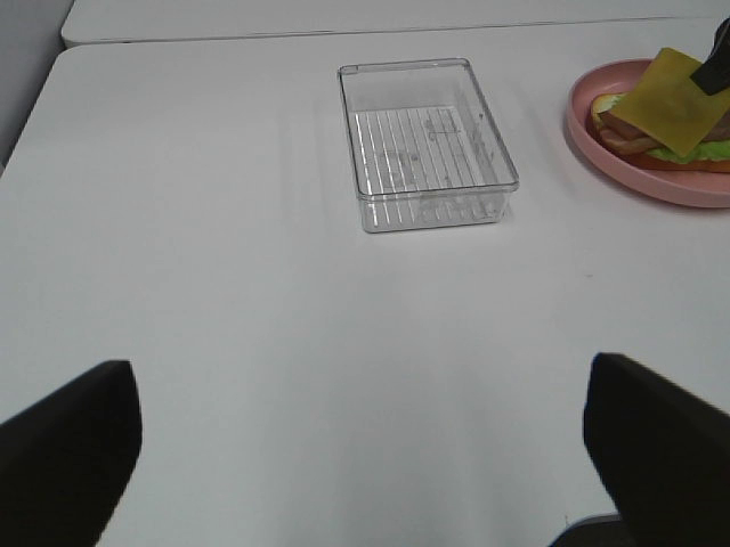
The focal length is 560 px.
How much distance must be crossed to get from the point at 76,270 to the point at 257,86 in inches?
11.18

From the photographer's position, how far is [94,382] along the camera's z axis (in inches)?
4.07

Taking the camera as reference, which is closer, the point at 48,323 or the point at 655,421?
the point at 655,421

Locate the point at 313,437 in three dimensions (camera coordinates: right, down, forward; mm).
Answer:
(-32, 122, 366)

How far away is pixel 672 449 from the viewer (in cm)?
9.3

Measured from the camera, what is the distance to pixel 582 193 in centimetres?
51.8

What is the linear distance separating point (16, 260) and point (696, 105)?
582mm

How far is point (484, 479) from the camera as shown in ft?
1.15

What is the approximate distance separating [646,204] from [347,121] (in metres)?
0.28

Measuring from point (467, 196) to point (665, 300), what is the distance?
0.564 feet

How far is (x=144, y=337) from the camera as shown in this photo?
1.359 ft

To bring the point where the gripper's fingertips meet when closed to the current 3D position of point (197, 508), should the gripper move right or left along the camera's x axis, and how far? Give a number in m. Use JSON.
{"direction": "left", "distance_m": 0.098}

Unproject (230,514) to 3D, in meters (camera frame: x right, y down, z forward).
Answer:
(-0.078, 0.157, 0.336)

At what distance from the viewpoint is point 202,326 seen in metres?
0.42

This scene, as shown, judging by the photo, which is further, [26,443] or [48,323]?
[48,323]

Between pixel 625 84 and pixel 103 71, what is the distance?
1.885 ft

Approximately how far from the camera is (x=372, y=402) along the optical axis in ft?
1.25

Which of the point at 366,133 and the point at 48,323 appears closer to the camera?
the point at 48,323

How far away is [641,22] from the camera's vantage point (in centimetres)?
72.0

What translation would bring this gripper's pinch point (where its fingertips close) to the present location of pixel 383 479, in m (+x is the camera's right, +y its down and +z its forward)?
(0.013, 0.111, 0.228)

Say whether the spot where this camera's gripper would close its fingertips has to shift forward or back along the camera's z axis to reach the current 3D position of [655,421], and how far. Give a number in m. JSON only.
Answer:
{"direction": "back", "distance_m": 0.024}

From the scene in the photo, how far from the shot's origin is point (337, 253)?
0.47 meters

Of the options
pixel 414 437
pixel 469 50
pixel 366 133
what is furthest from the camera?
pixel 469 50

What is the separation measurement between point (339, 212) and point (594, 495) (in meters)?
0.29

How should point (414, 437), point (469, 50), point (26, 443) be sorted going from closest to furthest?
point (26, 443), point (414, 437), point (469, 50)

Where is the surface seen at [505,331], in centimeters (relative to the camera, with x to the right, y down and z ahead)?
(10.7, 6.2, 42.0)

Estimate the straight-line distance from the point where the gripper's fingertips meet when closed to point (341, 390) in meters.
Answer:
0.28
